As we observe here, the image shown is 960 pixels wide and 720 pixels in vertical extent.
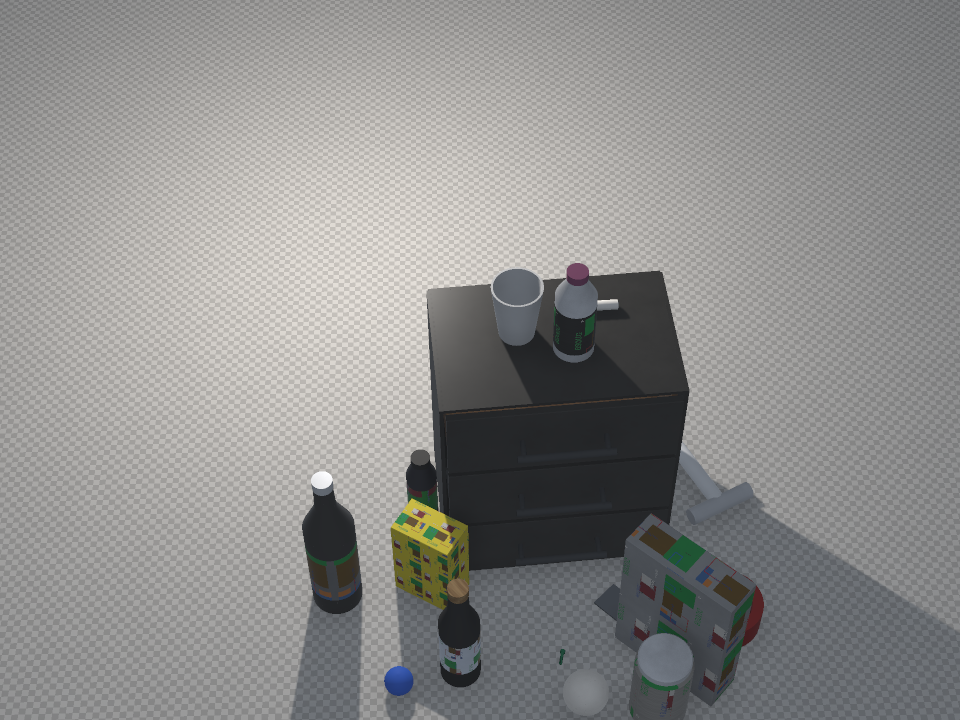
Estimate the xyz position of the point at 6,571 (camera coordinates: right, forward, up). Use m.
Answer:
(-0.735, 2.533, -0.328)

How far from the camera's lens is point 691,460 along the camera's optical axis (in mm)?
2626

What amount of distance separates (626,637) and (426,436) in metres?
0.496

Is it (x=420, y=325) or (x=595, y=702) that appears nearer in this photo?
(x=595, y=702)

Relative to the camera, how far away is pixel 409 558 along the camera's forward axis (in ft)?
7.943

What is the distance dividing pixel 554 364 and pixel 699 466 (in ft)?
1.512

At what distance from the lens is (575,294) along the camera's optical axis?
2.176 m

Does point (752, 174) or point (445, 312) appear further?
point (752, 174)

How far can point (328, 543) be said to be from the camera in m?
2.334

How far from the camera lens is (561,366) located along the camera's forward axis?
2.266 meters

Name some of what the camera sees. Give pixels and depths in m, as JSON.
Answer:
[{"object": "box", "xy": [684, 602], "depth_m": 2.240}]

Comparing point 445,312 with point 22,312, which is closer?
point 445,312

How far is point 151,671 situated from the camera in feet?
7.947

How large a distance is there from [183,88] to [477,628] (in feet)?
4.695

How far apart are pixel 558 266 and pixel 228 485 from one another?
2.371 feet

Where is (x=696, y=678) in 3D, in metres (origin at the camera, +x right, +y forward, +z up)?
(0.312, 2.355, -0.459)

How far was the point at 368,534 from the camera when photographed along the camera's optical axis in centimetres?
257.2

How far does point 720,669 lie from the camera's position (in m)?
2.298
